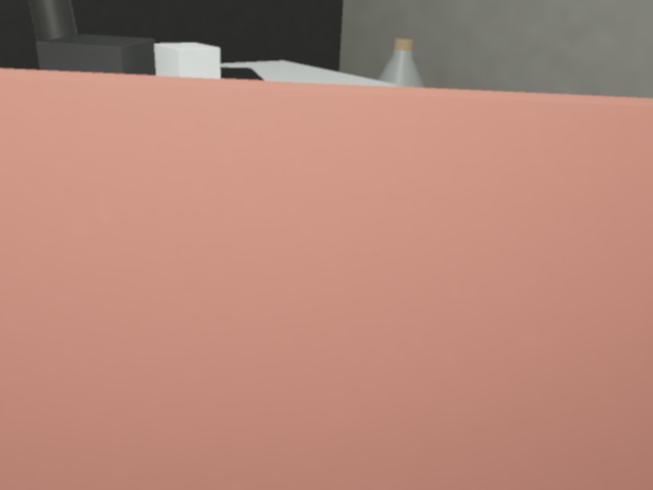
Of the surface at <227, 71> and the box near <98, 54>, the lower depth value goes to the box near <98, 54>.
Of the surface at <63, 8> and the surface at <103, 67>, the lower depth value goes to the surface at <103, 67>.
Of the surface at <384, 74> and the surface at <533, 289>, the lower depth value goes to the surface at <533, 289>.
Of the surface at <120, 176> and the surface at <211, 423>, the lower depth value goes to the surface at <120, 176>.
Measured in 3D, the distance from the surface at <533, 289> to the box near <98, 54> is 55.0 cm.
